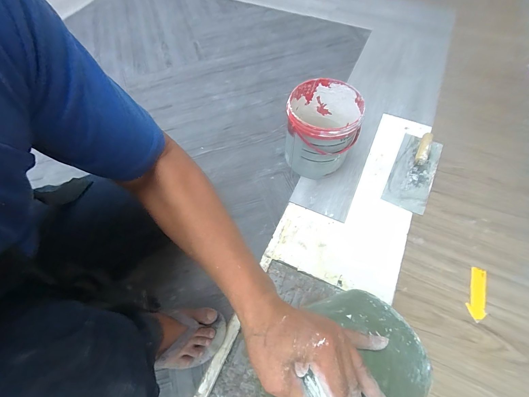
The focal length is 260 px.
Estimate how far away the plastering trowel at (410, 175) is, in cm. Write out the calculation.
Endpoints: (436, 141), (413, 213)
Real size ≈ 20.4 cm
Size in the image = √((436 − 413)² + (213 − 141)²) = 76 px
Depth = focal length × real size ÷ size in the image = 260 × 20.4 ÷ 76 = 69.8 cm
